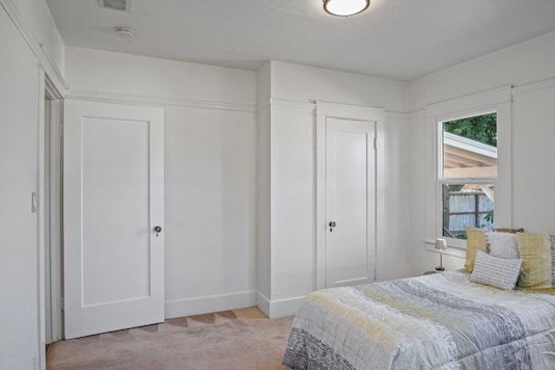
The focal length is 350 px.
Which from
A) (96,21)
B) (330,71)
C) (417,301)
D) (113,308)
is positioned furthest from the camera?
(330,71)

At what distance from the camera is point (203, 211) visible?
3830mm

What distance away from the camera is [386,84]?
4299mm

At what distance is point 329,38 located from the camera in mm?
3143

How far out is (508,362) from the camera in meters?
2.02

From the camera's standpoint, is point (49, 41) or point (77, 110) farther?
point (77, 110)

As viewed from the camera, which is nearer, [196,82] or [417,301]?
[417,301]

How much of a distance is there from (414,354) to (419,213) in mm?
2724

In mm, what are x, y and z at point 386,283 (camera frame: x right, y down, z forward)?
(865, 778, 2771)

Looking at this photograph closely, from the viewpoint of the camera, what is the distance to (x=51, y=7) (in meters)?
2.64

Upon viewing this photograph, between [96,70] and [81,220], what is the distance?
4.66ft

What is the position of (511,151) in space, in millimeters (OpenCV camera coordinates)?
(2190, -314, 3253)

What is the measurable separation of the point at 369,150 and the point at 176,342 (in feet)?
9.42

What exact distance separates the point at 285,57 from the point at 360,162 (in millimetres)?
1452

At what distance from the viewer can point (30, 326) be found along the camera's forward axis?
210 cm

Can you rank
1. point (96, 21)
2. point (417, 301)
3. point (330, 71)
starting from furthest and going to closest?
point (330, 71), point (96, 21), point (417, 301)

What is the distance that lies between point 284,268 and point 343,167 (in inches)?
51.7

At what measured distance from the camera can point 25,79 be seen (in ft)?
6.75

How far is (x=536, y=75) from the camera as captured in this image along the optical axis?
3.05m

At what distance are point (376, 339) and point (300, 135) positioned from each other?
2.39 metres

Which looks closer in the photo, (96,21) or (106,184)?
(96,21)

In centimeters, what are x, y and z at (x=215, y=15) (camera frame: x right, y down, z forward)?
(-47, -128, 272)

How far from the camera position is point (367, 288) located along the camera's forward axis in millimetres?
2634
